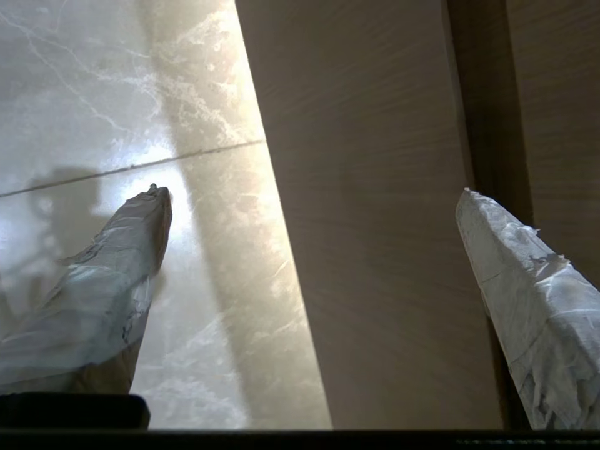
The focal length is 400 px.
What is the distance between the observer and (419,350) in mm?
277

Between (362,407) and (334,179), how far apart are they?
227 millimetres

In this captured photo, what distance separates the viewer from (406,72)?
22.0 cm

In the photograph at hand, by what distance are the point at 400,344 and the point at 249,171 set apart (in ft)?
1.395

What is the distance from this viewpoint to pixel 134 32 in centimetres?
56.8

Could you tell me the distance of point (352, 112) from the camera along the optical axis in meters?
0.276

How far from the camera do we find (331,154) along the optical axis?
0.317m

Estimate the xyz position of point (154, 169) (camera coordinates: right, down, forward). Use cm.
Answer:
(-21.9, -8.4, 59.0)

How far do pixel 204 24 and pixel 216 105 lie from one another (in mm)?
124

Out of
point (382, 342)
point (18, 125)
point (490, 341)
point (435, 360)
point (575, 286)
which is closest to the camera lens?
point (575, 286)

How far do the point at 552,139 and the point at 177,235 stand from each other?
53.6 centimetres

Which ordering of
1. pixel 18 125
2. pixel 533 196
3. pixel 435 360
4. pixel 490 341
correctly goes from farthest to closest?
pixel 18 125
pixel 435 360
pixel 490 341
pixel 533 196

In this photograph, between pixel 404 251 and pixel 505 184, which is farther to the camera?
pixel 404 251

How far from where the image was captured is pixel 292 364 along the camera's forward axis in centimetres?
70.4

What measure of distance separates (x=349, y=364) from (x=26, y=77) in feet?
1.789

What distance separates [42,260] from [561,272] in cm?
61.2

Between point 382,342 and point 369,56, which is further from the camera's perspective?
point 382,342

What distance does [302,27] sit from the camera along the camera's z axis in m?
0.306

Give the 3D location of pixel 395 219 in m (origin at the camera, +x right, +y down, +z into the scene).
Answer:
(0.061, -0.004, 0.263)

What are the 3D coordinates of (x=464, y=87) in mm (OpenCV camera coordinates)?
(78, -65, 193)

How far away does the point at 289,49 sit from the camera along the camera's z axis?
0.332 meters

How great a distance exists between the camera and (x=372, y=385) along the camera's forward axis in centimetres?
35.8

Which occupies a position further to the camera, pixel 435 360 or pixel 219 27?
pixel 219 27
